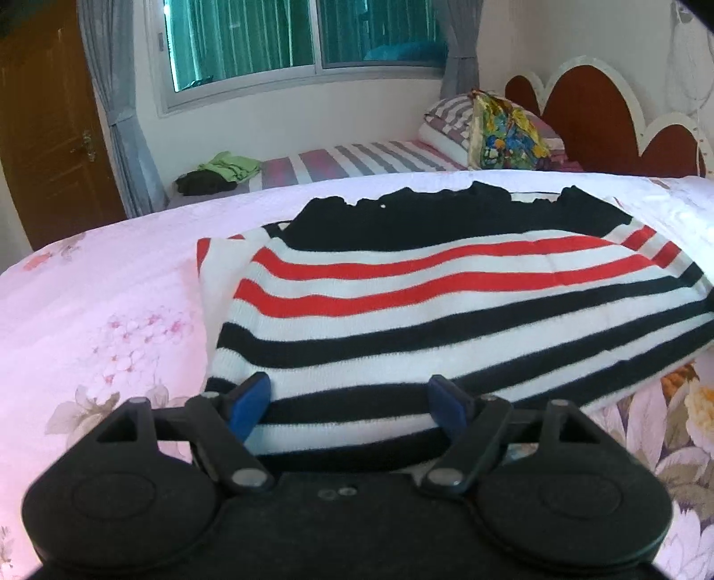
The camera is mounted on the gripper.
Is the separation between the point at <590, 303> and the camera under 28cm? Yes
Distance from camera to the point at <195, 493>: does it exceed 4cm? Yes
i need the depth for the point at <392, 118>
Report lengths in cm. 175.0cm
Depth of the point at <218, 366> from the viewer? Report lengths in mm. 158mm
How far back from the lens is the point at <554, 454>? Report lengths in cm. 6.0cm
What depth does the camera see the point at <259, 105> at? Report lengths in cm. 155.3cm
